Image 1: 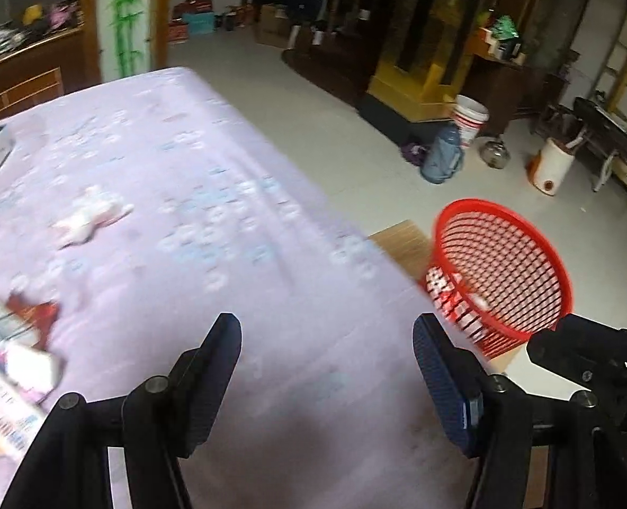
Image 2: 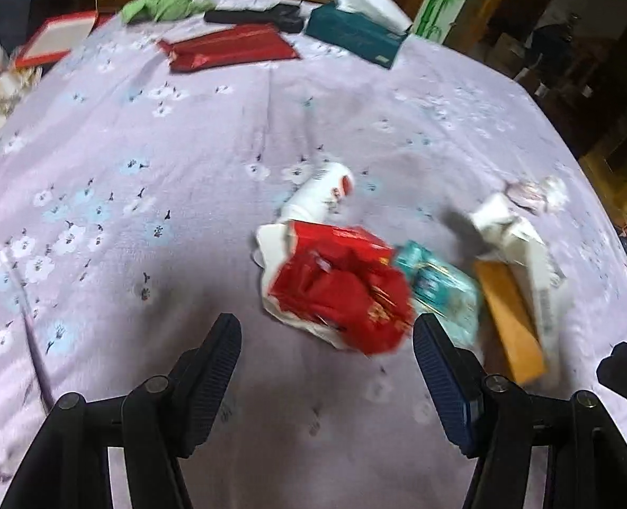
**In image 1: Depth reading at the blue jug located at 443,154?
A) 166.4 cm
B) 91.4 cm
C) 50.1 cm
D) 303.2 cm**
A

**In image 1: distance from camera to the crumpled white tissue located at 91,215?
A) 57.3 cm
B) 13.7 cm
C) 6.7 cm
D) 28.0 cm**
D

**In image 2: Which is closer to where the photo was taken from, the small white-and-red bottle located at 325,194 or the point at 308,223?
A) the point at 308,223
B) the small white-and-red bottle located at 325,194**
A

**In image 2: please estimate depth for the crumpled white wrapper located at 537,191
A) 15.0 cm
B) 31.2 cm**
B

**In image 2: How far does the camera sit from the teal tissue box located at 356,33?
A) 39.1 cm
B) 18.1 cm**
A

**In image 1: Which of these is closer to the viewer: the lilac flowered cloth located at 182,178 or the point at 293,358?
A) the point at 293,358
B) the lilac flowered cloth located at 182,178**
A

